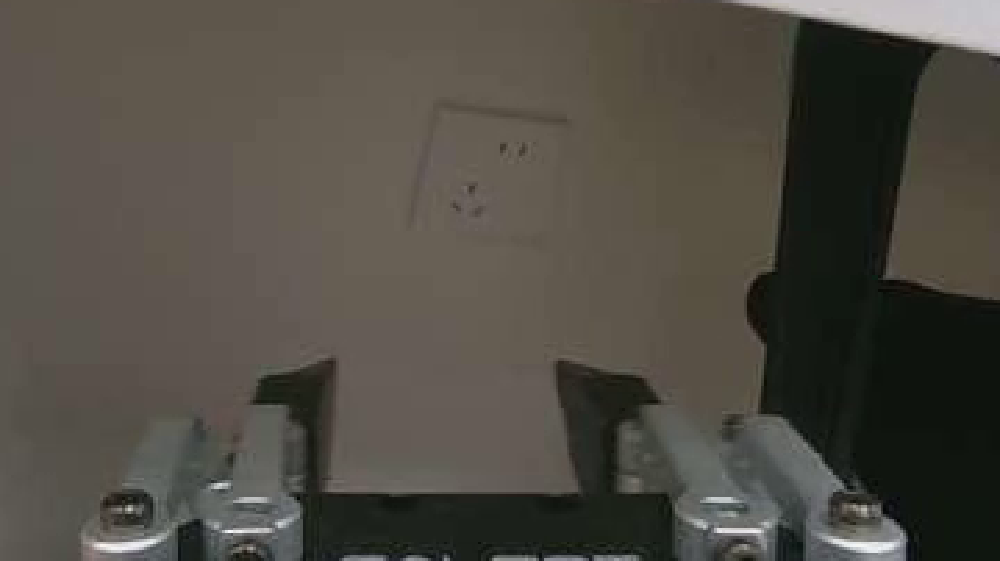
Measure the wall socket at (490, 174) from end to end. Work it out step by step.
Physical size ≈ 8.9 cm
Endpoints: (419, 167), (560, 181)
Size in pixels = √((560 − 419)² + (181 − 167)²) = 142 px
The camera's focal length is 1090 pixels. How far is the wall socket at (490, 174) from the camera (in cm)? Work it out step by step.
Depth = focal length × physical size ÷ size in pixels = 1090 × 8.9 ÷ 142 = 68.3 cm
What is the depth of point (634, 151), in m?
0.674
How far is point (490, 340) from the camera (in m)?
0.687
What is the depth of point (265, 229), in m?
0.640
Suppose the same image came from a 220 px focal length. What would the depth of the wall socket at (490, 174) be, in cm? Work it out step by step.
Depth = focal length × physical size ÷ size in pixels = 220 × 8.9 ÷ 142 = 13.8 cm
